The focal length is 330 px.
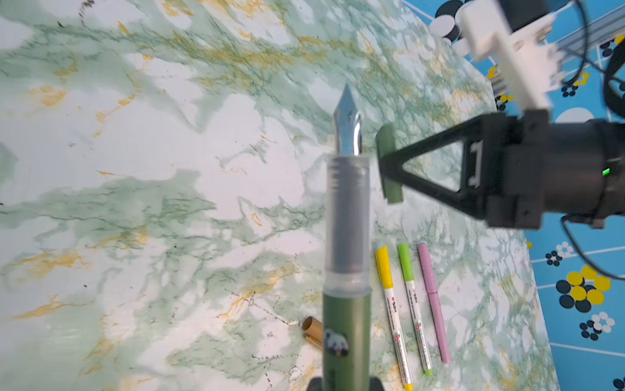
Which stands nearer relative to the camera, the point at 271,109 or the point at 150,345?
the point at 150,345

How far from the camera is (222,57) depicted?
0.294m

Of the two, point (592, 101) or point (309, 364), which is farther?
point (592, 101)

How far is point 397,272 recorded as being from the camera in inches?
14.53

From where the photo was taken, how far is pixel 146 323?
20.8cm

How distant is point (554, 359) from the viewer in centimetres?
64.2

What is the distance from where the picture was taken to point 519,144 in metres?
0.178

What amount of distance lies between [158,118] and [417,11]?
561 mm

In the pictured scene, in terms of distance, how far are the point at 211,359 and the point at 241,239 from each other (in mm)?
81

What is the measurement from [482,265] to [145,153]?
1.621ft

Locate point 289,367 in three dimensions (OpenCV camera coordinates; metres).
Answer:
(-0.017, 0.127, 0.257)

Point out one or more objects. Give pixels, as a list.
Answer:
- dark-green pen cap (385, 138)

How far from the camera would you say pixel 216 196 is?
258 millimetres

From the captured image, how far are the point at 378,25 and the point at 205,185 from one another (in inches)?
14.60

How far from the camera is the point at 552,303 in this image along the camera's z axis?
656mm

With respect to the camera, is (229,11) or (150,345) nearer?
(150,345)

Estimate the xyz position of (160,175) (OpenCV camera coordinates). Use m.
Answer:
(-0.103, -0.013, 0.237)

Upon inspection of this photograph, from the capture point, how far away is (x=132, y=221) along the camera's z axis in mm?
219
